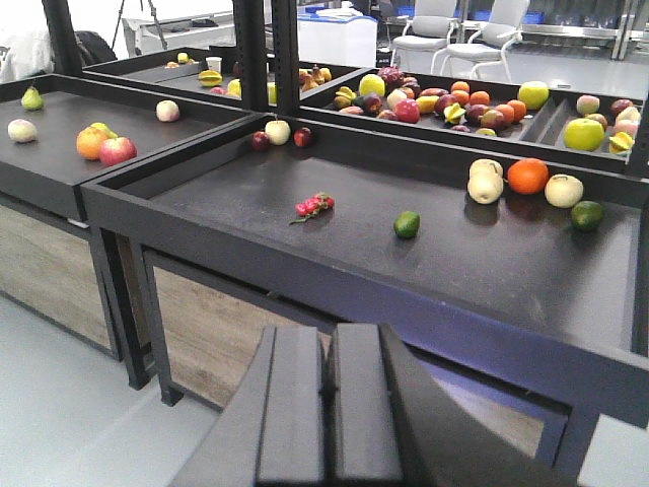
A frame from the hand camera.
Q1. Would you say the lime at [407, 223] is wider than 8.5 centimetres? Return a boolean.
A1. False

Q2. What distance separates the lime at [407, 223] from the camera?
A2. Around 104.2 centimetres.

